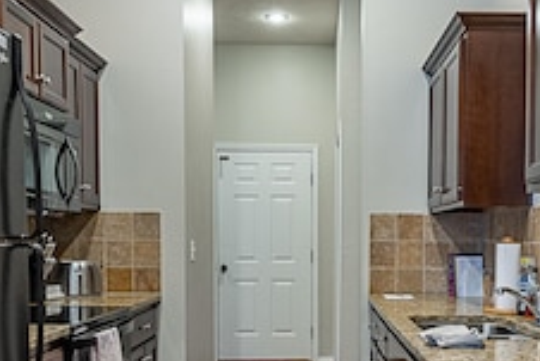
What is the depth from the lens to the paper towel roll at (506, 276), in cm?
341.1
